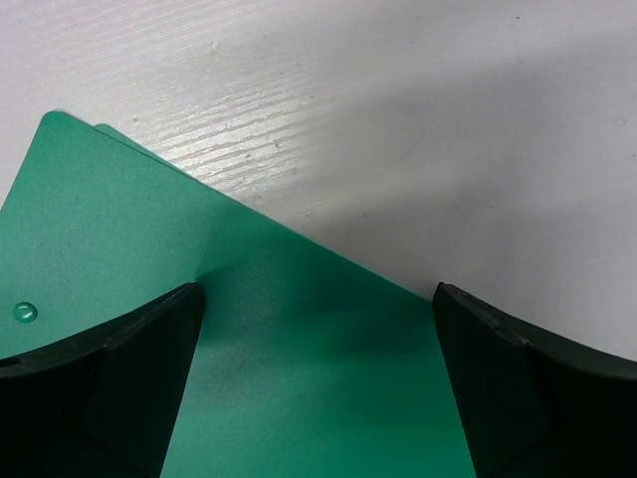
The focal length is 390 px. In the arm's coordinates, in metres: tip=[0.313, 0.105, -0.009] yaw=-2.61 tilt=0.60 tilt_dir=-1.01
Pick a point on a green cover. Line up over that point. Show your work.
Green cover: pixel (317, 378)
Where the gripper would land: (315, 292)
Error right in the picture ≈ 0.000 m
Error up in the picture ≈ -0.033 m
Picture right, in the arm's axes = (cos(yaw), sin(yaw)) = (cos(-2.61), sin(-2.61)) = (-0.862, -0.507)
Picture up, in the arm's axes = (-sin(yaw), cos(yaw)) = (0.507, -0.862)
Move = error right × picture right + error up × picture up = 0.000 × (-0.862, -0.507) + (-0.033) × (0.507, -0.862) = (-0.017, 0.028) m
Goal = tip + move = (0.313, 0.105) + (-0.017, 0.028) = (0.296, 0.133) m
Length of the move = √((-0.017)² + 0.028²) = 0.033 m
Already lined up (within 0.02 m)? 0.033 ≥ 0.02, so no
